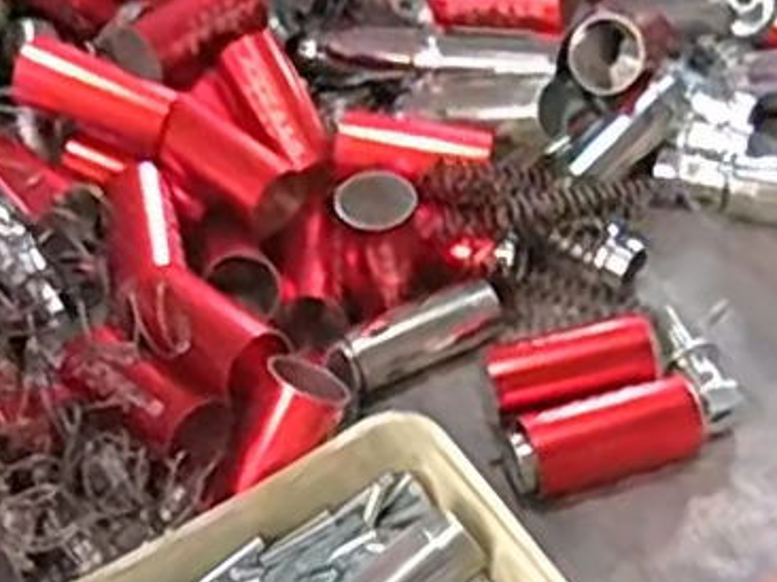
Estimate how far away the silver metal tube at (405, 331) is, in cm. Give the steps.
Opposite edges: (337, 373), (500, 297)
Actual size ≈ 7.0 cm
Size in pixels = √((500 − 337)² + (373 − 297)²) = 180 px
Focal length ≈ 1230 px
Depth = focal length × actual size ÷ size in pixels = 1230 × 7.0 ÷ 180 = 47.8 cm
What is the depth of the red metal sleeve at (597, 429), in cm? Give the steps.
Opposite edges: (508, 470), (705, 414)
Actual size ≈ 7.3 cm
Size in pixels = √((705 − 508)² + (470 − 414)²) = 205 px
Depth = focal length × actual size ÷ size in pixels = 1230 × 7.3 ÷ 205 = 43.8 cm
